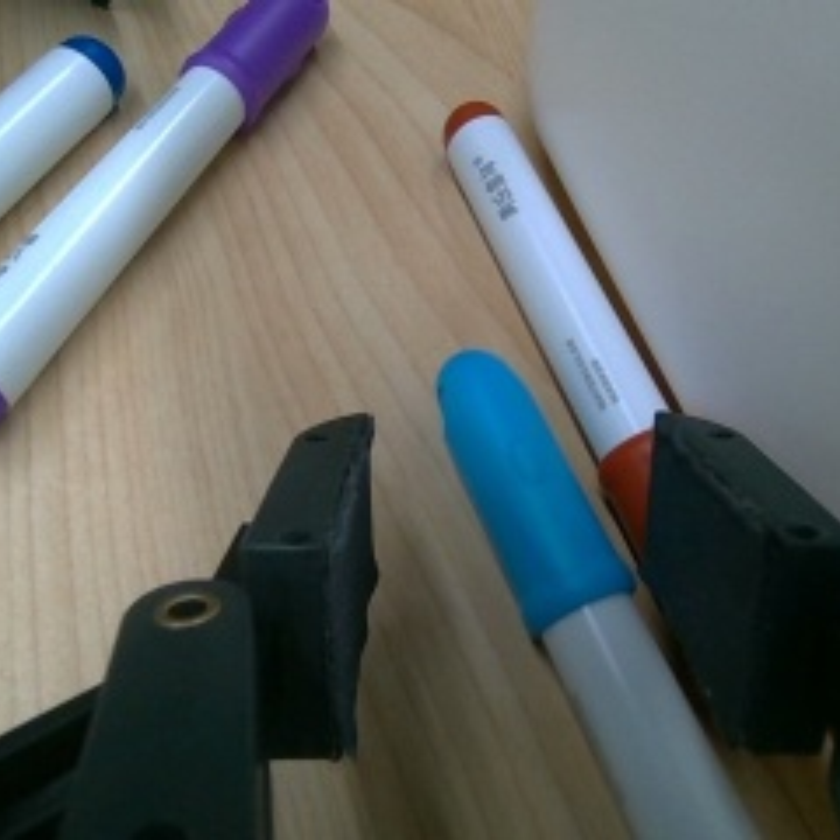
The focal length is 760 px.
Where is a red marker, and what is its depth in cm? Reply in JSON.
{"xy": [544, 292], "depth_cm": 14.1}
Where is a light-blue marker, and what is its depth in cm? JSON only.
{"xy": [526, 491], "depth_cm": 11.5}
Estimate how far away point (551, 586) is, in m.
0.110
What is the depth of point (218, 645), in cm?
6.1
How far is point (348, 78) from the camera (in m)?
0.185
